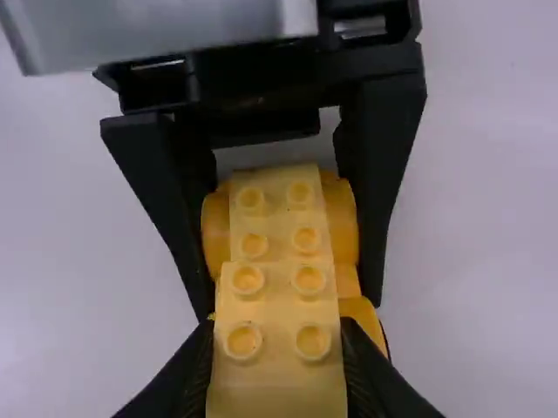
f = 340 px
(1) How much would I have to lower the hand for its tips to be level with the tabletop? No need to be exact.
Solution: The tips are 0.04 m up.
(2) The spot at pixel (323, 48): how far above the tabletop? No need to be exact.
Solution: It's 0.08 m up.
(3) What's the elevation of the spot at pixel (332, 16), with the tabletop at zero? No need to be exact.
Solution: It's 0.08 m up.
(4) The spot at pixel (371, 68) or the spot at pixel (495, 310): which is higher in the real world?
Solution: The spot at pixel (371, 68) is higher.
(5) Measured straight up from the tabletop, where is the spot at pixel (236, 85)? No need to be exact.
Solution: Its height is 0.07 m.
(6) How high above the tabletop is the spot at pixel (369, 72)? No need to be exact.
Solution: It's 0.07 m up.
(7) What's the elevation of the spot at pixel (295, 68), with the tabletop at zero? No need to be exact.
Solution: It's 0.08 m up.
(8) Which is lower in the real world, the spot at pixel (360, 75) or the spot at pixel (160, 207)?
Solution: The spot at pixel (160, 207) is lower.
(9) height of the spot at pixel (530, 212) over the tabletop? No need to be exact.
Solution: Its height is 0.00 m.
